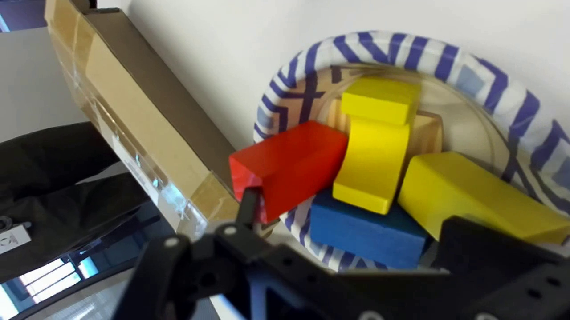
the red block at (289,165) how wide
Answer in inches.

1.6 in

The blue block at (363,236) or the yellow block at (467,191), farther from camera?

the blue block

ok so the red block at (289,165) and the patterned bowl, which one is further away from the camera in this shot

the red block

